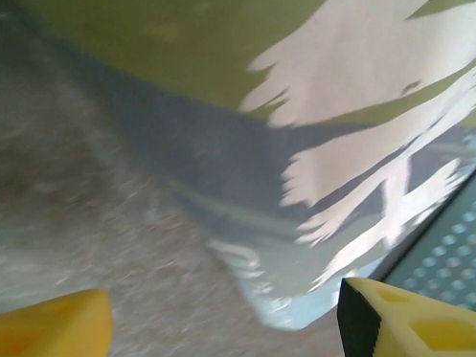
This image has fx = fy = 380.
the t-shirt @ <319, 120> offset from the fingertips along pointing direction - 7 millimeters
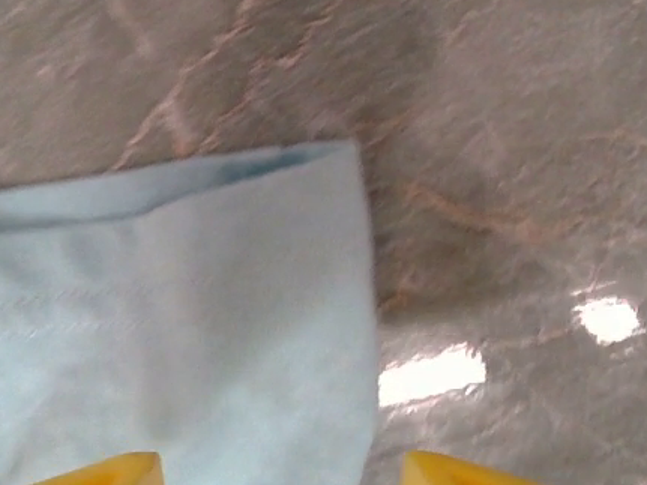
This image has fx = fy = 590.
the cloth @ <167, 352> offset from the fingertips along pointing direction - 32 millimeters
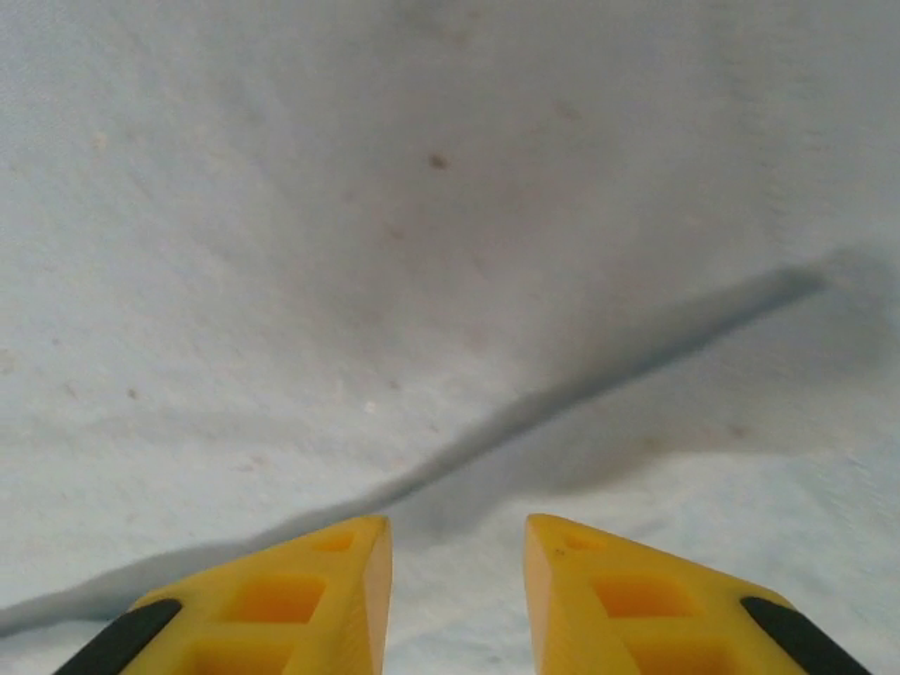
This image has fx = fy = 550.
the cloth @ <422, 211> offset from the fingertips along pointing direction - 29 millimeters
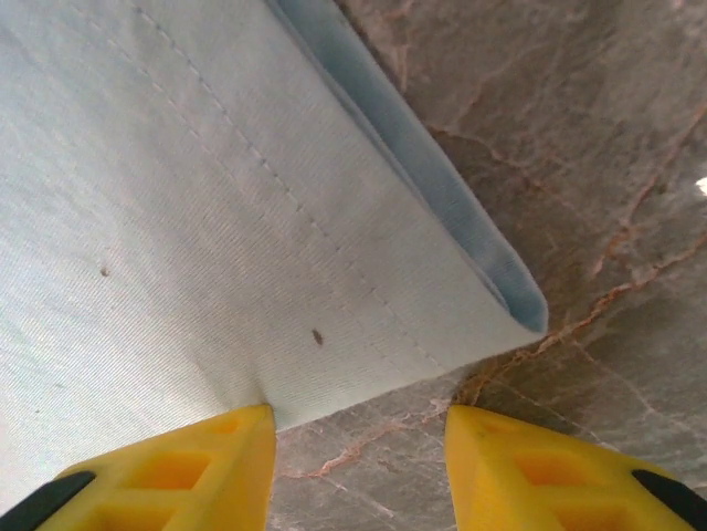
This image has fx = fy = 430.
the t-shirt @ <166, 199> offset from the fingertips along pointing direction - 5 millimeters
